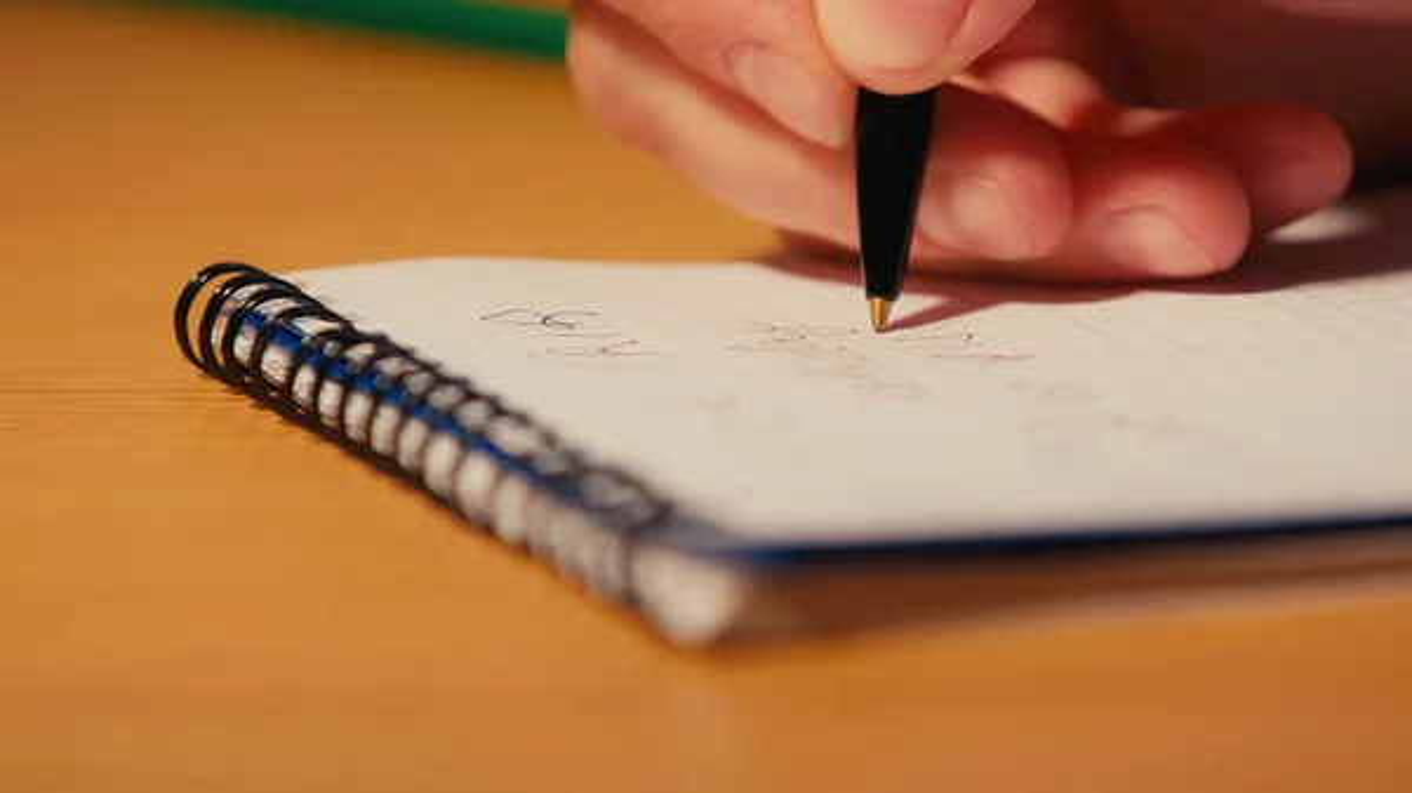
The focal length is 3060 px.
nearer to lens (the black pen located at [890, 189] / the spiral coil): spiral coil
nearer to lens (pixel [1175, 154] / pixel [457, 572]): pixel [457, 572]
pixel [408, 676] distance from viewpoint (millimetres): 271
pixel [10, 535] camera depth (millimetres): 305
